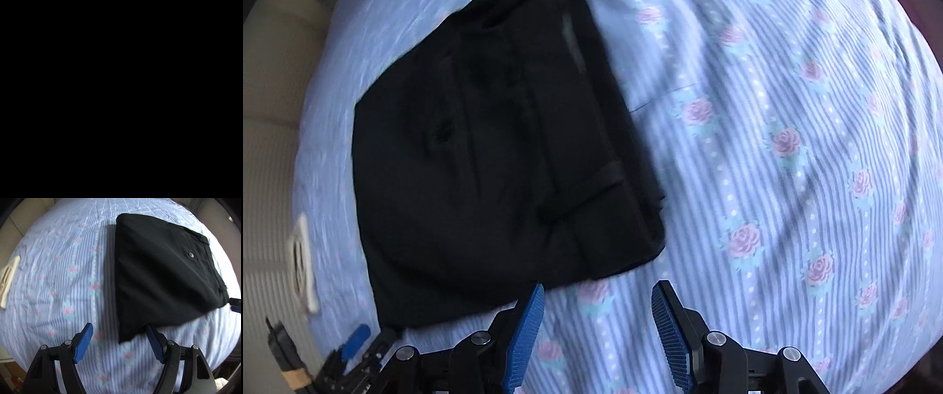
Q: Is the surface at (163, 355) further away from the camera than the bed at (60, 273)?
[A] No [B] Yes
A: [A]
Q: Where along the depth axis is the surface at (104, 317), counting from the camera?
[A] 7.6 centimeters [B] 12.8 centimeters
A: [B]
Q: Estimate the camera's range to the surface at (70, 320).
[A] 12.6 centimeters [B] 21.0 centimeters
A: [A]
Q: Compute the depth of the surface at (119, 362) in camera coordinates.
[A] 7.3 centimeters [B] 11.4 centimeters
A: [B]
